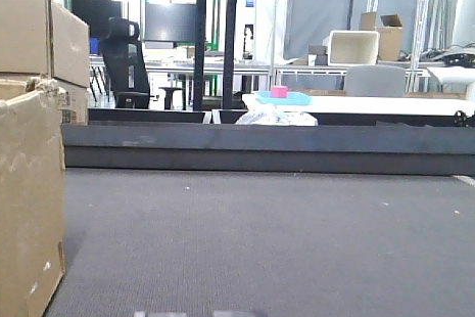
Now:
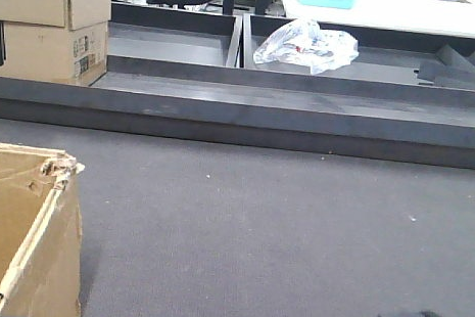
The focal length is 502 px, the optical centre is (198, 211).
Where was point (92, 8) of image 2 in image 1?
[73, 68]
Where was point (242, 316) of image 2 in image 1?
[229, 266]
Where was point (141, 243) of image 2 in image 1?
[125, 228]
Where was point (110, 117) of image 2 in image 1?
[91, 152]
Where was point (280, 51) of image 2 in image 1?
hidden
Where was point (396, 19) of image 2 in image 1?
[351, 107]
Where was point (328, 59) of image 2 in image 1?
hidden
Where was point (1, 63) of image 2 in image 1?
out of view
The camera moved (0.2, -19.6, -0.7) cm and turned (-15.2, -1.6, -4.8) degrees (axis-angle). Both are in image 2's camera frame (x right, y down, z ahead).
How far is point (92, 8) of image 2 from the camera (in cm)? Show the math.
In image 1: (73, 68)
Lens distortion: small
Without the rotation = (73, 68) rotated by (15.2, 1.6, 4.8) degrees = (93, -101)
Shift in y = -101 - 8 = -109 px
Pixels from centre = -101 - 211 = -312 px
Depth = (focal length * move down - pixels from centre * move ahead) / shift = (502 * (-19.6) - (-312) * (-0.7)) / (-109) = (-9839.2 - 218.4) / (-109) = -10057.6 / (-109) = 92.3 cm
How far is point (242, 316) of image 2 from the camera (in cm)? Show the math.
In image 1: (229, 266)
Lens distortion: small
Without the rotation = (229, 266) rotated by (15.2, 1.6, 4.8) degrees = (244, 135)
Shift in y = 135 - 316 = -181 px
Pixels from centre = 135 - 211 = -76 px
Depth = (focal length * move down - pixels from centre * move ahead) / shift = (502 * (-19.6) - (-76) * (-0.7)) / (-181) = (-9839.2 - 53.2) / (-181) = -9892.4 / (-181) = 54.7 cm
